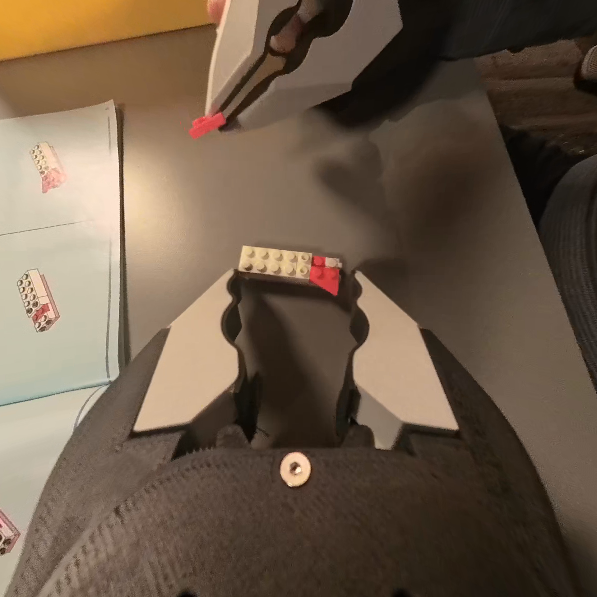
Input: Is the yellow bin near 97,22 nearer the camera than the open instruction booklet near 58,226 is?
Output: no
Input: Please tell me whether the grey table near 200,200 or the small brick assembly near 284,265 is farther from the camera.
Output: grey table
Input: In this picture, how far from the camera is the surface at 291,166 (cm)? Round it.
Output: 17
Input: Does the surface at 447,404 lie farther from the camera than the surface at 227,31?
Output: no
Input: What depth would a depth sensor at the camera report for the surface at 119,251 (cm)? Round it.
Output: 15
